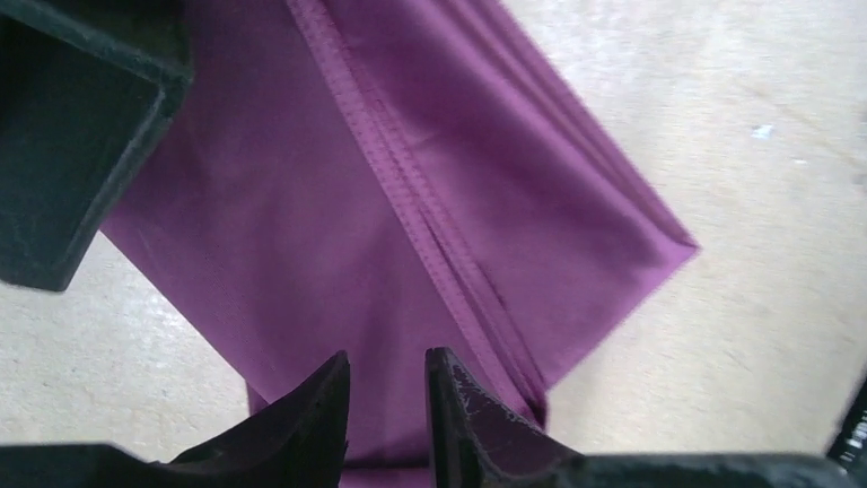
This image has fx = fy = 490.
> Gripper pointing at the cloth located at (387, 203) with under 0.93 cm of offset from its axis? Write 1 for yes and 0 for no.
0
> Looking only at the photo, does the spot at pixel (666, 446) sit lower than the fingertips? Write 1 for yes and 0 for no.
1
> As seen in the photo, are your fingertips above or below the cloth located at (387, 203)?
below
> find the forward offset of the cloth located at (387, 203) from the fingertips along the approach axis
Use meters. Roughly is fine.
0.05 m
